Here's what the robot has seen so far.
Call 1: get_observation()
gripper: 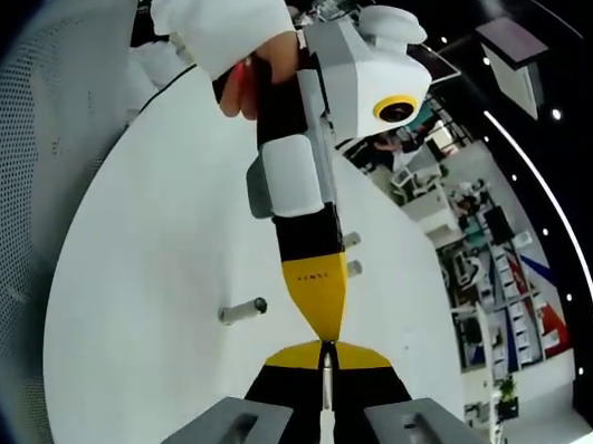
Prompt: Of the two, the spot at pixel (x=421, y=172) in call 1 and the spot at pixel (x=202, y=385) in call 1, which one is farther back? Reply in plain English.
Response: The spot at pixel (x=421, y=172) in call 1 is further.

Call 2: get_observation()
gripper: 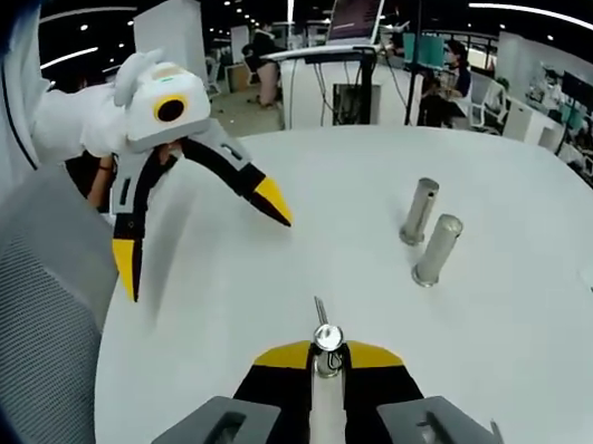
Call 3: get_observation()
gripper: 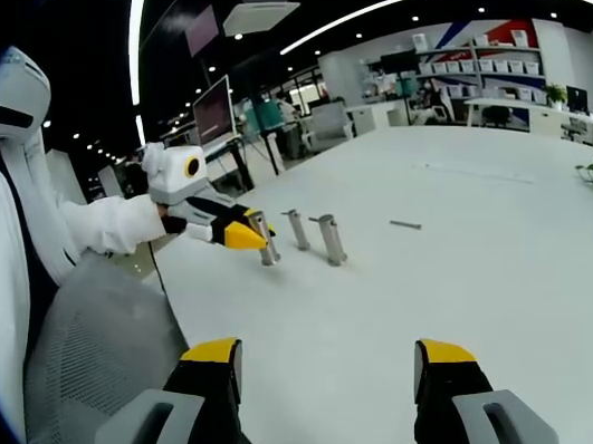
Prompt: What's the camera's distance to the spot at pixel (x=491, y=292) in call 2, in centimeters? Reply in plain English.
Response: 15.6 cm from the camera.

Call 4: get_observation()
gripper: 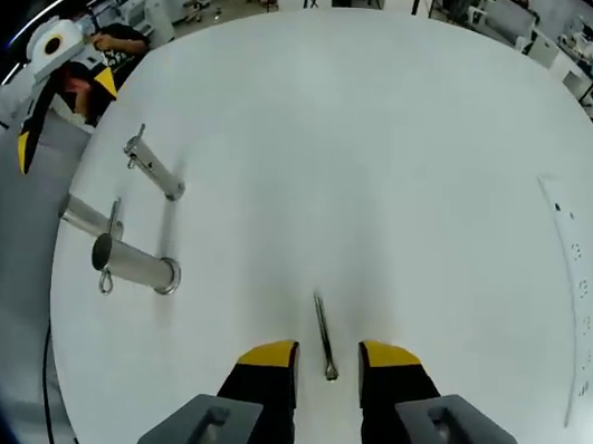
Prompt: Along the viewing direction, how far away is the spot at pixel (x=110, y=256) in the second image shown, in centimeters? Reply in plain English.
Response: The camera is 22.3 cm from the spot at pixel (x=110, y=256) in the second image shown.

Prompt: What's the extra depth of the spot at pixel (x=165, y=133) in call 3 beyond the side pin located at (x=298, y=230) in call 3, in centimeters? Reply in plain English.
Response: Something like 427.9 cm.

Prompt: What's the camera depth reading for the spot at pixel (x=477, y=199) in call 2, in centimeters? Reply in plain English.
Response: Roughly 25.9 cm.

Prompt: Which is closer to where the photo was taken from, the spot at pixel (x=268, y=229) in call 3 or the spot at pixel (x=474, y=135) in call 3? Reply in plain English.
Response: Going with the spot at pixel (x=268, y=229) in call 3.

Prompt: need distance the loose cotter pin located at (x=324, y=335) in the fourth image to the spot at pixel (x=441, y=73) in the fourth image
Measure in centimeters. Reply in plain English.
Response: Roughly 30.7 cm in a straight line.

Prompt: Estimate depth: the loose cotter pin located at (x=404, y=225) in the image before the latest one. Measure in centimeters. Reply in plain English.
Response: Its depth is about 32.2 cm.

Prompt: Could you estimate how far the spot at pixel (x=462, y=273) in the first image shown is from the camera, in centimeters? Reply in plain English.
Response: Looks like 370.6 cm.

